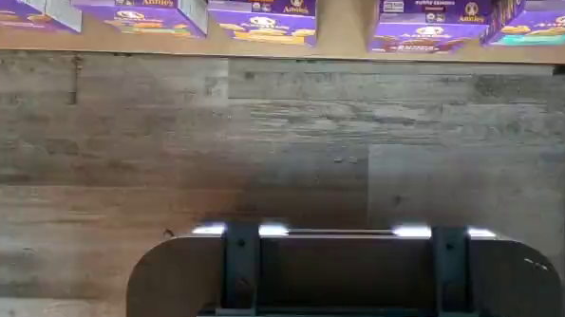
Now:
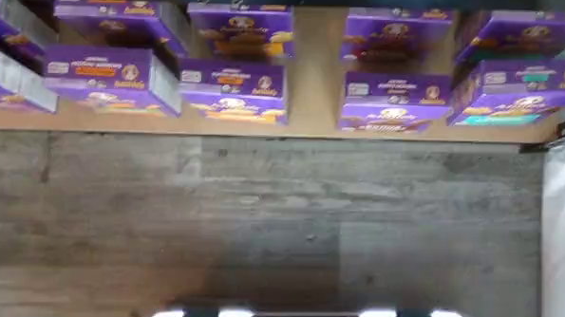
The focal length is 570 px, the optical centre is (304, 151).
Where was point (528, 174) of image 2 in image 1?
[561, 96]
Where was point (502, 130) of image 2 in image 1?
[539, 50]
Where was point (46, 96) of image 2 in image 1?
[71, 15]
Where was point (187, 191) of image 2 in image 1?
[215, 113]
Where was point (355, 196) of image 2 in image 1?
[384, 119]
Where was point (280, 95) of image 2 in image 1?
[312, 13]
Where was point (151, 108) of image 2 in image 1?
[178, 28]
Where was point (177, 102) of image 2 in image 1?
[203, 22]
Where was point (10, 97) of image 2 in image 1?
[36, 16]
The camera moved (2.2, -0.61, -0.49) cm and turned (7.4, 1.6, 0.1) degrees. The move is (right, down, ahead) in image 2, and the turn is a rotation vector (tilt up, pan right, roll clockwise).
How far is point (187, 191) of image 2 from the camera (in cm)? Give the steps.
In image 1: (215, 113)
Lens distortion: small
Without the rotation = (215, 113) rotated by (-7.4, -1.6, -0.1) degrees = (199, 187)
Shift in x = 199 - 187 = 12 px
Pixels from centre = 199 - 304 = -105 px
Depth = (focal length * move right - pixels from centre * move ahead) / shift = (570 * 2.2 - (-105) * (-0.49)) / 12 = (1254 - 51.45) / 12 = 1202.55 / 12 = 100.2 cm
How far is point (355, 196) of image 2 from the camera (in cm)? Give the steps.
In image 1: (384, 119)
Lens distortion: small
Without the rotation = (384, 119) rotated by (-7.4, -1.6, -0.1) degrees = (368, 193)
Shift in x = 368 - 355 = 13 px
Pixels from centre = 368 - 304 = 64 px
Depth = (focal length * move right - pixels from centre * move ahead) / shift = (570 * 2.2 - 64 * (-0.49)) / 13 = (1254 - (-31.36)) / 13 = 1285.36 / 13 = 98.9 cm
